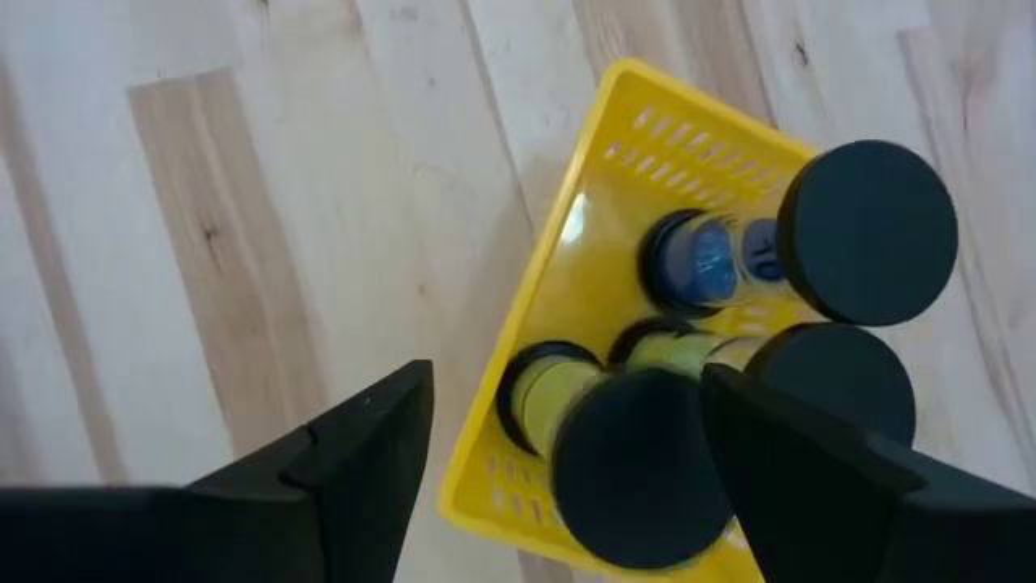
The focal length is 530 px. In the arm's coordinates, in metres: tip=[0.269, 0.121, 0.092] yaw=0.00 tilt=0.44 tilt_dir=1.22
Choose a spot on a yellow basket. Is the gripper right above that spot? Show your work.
Yellow basket: pixel (599, 211)
Where the gripper would land: (504, 354)
Offset right in the image ≈ 0.040 m
Offset up in the image ≈ 0.059 m
Image right, in the arm's axes = (cos(yaw), sin(yaw)) = (cos(0.00), sin(0.00)) = (1.000, 0.000)
Image up, in the arm's axes = (-sin(yaw), cos(yaw)) = (0.000, 1.000)
Move = offset right × image right + offset up × image up = 0.040 × (1.000, 0.000) + 0.059 × (0.000, 1.000) = (0.040, 0.059) m
Goal = tip + move = (0.269, 0.121) + (0.040, 0.059) = (0.309, 0.180) m
Length of the move = √(0.040² + 0.059²) = 0.071 m
Lined up (within 0.02 m)? 0.071 ≥ 0.02, so no
